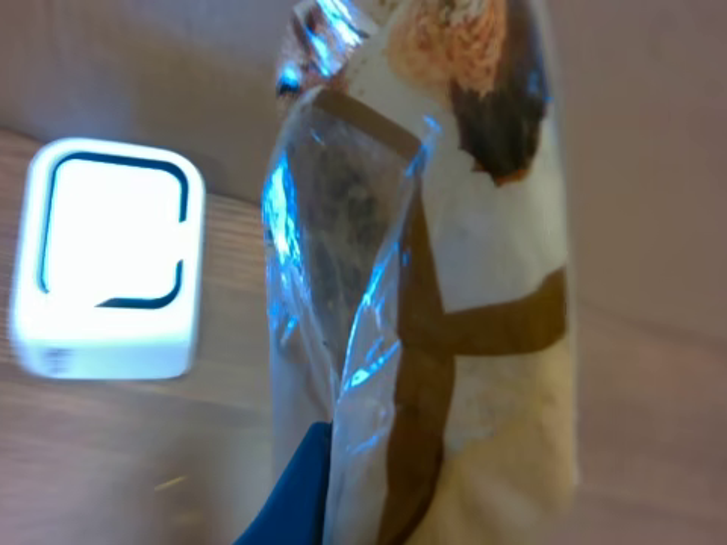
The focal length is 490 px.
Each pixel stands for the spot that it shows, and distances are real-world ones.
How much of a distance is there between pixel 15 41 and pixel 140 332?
200mm

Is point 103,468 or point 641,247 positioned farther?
point 641,247

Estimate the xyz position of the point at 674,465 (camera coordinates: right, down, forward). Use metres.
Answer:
(0.260, 0.162, 0.419)

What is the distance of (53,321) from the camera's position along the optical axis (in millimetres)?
243

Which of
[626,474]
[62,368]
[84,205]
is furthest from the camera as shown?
[626,474]

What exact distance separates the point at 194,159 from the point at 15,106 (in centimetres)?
12.6

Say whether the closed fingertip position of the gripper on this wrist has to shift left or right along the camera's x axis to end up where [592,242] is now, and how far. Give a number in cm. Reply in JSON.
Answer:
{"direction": "right", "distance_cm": 18.7}

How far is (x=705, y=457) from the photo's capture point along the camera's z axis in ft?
1.42

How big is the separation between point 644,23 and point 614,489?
328 millimetres

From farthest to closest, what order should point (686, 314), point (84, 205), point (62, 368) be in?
point (686, 314) → point (62, 368) → point (84, 205)

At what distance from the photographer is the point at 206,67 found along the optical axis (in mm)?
294

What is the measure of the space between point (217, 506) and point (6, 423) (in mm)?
126

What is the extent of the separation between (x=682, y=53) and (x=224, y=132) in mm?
274

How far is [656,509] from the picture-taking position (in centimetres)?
39.2

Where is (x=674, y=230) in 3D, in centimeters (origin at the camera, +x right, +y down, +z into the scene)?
(23.7, -3.2, 38.2)

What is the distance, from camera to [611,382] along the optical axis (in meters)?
0.43

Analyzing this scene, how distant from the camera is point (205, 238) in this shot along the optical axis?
358mm

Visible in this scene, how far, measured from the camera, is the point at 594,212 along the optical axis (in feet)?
1.22

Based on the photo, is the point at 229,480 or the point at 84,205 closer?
the point at 84,205

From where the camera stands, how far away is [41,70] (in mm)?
307

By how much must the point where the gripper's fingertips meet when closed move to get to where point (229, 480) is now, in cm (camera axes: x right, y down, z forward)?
(-7.7, 9.1, 19.7)

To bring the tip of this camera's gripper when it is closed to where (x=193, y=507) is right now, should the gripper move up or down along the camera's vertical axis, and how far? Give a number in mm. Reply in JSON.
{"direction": "down", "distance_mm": 101}

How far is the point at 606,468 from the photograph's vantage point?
39.3 centimetres

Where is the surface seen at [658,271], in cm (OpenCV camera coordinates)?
(25.1, -0.1, 42.7)

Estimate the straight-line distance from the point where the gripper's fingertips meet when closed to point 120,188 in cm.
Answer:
22.6

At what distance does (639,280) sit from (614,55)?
244 millimetres
